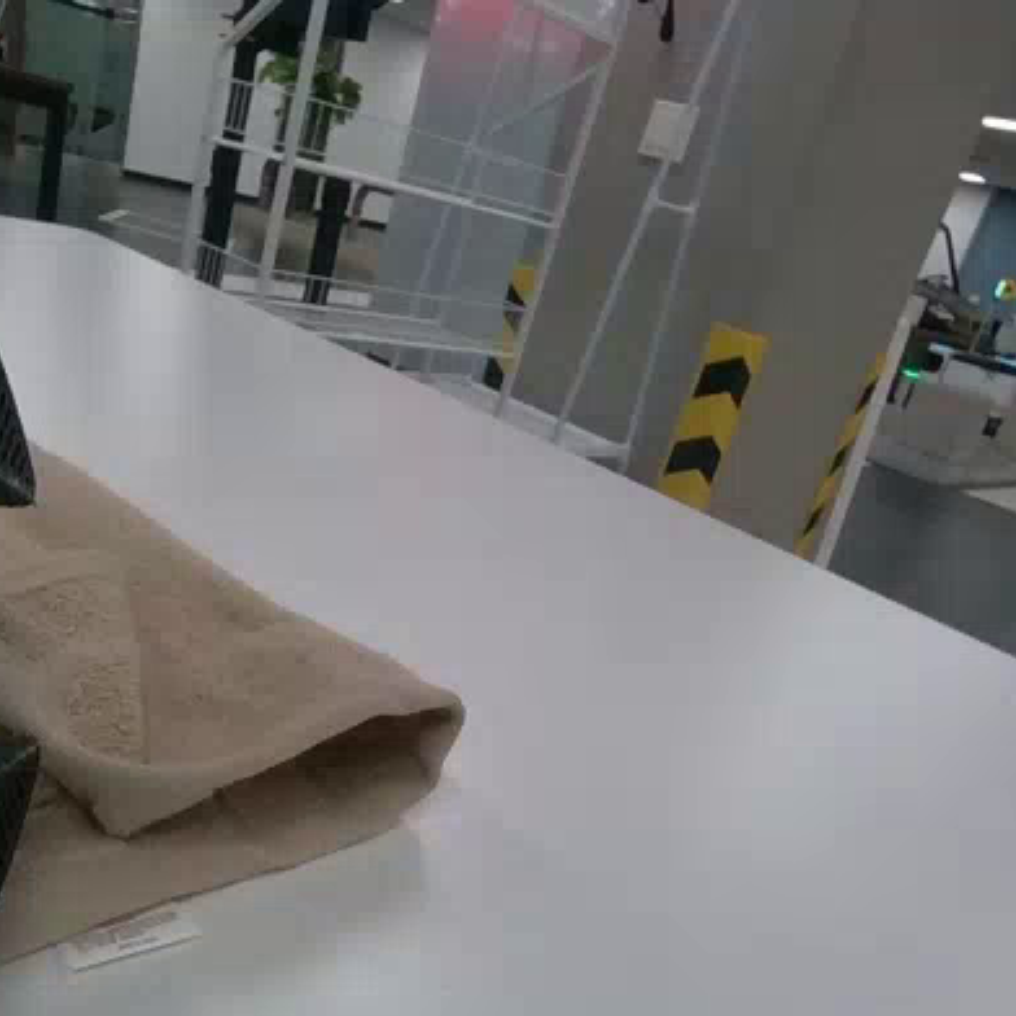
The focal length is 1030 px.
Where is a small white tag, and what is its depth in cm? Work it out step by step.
Pixel: (161, 926)
Opposite edges: (65, 955), (189, 920)
Size in the image = sqrt((189 - 65)^2 + (955 - 920)^2) = 129 px
Physical size ≈ 2.7 cm
Depth = focal length * physical size / size in the image = 1030 * 2.7 / 129 = 21.6 cm
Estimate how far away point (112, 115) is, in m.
10.61
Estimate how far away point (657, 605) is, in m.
0.47
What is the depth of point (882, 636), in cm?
49.8
